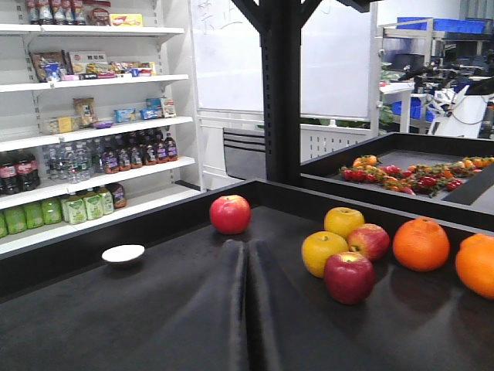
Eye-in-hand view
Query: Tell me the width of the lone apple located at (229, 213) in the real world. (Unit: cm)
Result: 9.2 cm
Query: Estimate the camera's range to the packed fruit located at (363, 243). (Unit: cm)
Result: 71.7 cm
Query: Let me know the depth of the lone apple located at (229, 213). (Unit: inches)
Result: 33.4 in
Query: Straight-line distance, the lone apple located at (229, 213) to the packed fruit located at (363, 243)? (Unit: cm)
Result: 29.0 cm
